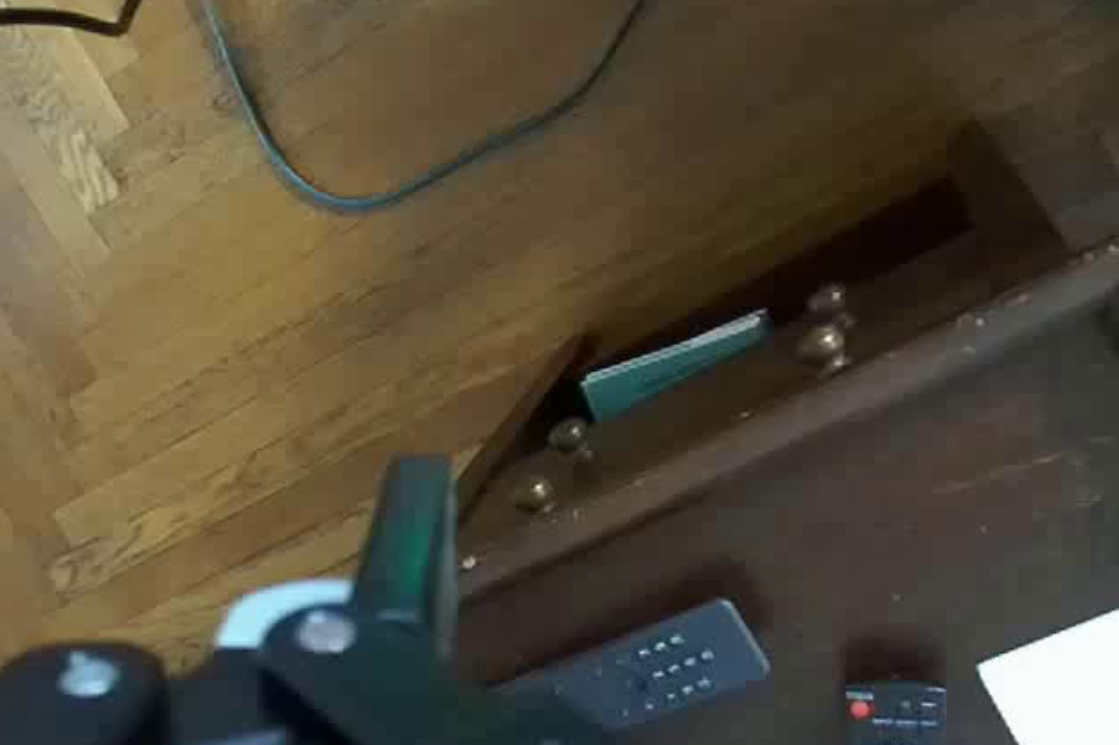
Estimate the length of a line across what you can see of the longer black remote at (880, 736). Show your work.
Real size: about 4.3 cm
Edge pixels: (848, 736), (940, 736)
Size in pixels = 940 - 848 = 92 px
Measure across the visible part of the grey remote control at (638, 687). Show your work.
Real size: about 4.4 cm
Edge pixels: (619, 639), (651, 719)
Size in pixels = sqrt((651 - 619)^2 + (719 - 639)^2) = 86 px
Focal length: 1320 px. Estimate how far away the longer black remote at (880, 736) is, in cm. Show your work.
Distance from the camera = focal length * real size / size in pixels = 1320 * 4.3 / 92 = 61.7 cm
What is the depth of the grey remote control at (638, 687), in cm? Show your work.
Distance from the camera = focal length * real size / size in pixels = 1320 * 4.4 / 86 = 67.5 cm
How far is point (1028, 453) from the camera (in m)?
0.601
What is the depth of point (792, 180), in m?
1.237
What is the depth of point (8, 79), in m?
1.436
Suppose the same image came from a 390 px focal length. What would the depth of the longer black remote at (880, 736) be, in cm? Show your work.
Distance from the camera = focal length * real size / size in pixels = 390 * 4.3 / 92 = 18.2 cm
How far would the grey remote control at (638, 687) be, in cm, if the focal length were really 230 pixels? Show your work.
Distance from the camera = focal length * real size / size in pixels = 230 * 4.4 / 86 = 11.8 cm
